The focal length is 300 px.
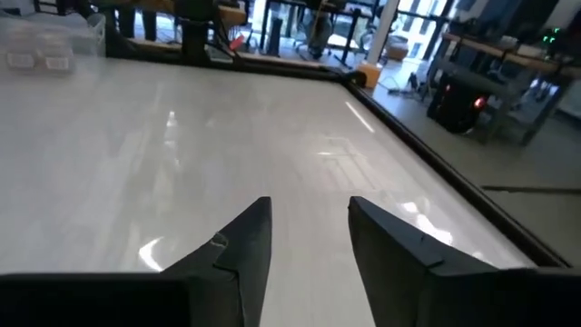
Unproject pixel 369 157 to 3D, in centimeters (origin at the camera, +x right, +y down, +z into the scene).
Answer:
(12.3, -0.7, 45.2)

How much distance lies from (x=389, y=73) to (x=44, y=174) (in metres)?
4.453

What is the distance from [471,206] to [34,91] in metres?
0.636

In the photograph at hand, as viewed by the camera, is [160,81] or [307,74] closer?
[160,81]

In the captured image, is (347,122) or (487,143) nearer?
(347,122)

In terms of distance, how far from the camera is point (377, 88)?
3.983m

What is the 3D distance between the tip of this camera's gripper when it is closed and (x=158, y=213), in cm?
21.7

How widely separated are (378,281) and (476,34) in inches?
169.17

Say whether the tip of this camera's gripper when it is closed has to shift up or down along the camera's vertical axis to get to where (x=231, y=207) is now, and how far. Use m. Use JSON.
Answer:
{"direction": "down", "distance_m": 0.028}

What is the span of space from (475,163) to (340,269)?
2.831m

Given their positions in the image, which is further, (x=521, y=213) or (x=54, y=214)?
(x=521, y=213)

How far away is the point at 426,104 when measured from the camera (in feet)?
12.237

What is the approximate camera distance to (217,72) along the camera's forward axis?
653mm

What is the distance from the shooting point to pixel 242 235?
74mm

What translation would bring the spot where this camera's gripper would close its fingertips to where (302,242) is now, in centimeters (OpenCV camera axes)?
(0.3, 5.8, 17.3)

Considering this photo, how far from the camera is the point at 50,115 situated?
0.379 meters

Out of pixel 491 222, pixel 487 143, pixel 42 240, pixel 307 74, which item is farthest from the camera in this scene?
pixel 487 143

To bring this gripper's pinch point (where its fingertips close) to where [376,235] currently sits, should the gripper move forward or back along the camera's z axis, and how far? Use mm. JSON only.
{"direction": "back", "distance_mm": 26}

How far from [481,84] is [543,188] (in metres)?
1.112

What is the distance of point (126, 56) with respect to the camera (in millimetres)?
606

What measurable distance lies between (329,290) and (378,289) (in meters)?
0.176

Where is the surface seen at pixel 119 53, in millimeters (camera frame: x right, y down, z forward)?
(-346, -222, 598)

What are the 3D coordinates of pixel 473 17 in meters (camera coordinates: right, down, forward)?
(2.217, -1.737, 3.522)

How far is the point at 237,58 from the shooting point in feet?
2.279

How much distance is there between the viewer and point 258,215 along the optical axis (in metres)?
0.088

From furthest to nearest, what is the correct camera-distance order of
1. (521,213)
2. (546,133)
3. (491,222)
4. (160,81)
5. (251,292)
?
(546,133) > (521,213) > (160,81) > (491,222) > (251,292)

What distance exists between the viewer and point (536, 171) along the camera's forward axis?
106.92 inches
